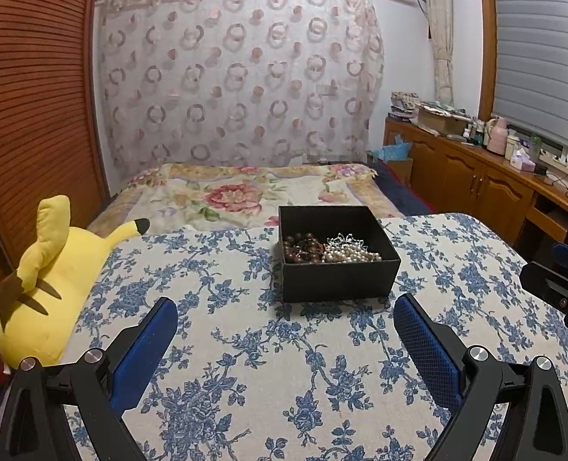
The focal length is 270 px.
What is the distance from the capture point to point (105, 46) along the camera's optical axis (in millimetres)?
1387

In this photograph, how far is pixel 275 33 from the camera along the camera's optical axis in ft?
5.40

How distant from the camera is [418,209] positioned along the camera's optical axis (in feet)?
3.61

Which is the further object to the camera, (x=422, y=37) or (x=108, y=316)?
(x=422, y=37)

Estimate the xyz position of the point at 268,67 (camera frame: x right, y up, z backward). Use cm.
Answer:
(-12.1, 123.2, -178.2)

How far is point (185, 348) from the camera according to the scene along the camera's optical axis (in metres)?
0.24

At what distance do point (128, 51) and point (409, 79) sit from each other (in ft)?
7.75

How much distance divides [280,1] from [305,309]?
218.8cm

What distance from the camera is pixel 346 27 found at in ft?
5.45

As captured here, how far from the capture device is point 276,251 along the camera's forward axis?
1.235ft

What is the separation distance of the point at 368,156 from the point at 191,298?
207.1cm

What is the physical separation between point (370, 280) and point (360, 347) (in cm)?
7.5

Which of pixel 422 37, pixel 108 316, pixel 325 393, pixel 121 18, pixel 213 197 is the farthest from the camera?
pixel 422 37

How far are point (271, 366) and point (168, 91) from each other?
82.44 inches

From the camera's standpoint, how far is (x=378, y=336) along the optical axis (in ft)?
0.83

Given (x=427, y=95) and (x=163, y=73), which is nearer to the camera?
(x=163, y=73)

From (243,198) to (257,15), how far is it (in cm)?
151.6

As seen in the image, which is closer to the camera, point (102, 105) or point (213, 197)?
point (213, 197)

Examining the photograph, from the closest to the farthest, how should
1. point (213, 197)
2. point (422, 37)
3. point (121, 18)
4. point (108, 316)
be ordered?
point (108, 316)
point (213, 197)
point (121, 18)
point (422, 37)

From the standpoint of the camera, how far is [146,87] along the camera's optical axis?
166.3 centimetres

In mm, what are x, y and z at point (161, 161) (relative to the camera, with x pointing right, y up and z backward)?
(-999, 557, -1987)

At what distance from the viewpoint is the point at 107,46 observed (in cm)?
139.3

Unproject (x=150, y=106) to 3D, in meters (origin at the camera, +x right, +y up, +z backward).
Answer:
(-1.035, 0.951, -1.748)
